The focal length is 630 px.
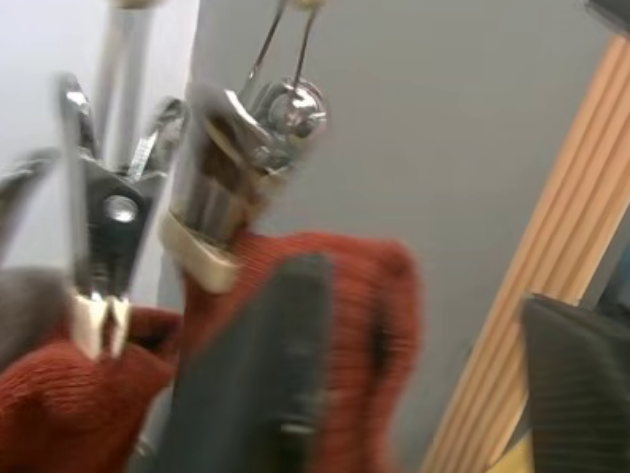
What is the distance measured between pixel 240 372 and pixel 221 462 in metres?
0.01

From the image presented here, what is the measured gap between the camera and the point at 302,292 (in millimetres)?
87

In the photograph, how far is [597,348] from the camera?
0.259 feet

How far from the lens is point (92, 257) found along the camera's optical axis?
5.00 inches

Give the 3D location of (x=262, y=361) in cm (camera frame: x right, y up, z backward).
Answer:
(-0.6, -1.4, -7.2)

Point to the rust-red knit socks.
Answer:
[18, 467]

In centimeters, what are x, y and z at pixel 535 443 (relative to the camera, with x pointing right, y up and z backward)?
(3.2, -3.0, -8.7)

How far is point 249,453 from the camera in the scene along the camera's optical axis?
0.202 ft

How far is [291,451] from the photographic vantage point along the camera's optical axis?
0.07 metres

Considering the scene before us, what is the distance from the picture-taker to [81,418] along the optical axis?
120 millimetres

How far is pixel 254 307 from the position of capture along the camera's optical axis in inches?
3.39

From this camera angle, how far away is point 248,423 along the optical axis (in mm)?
64
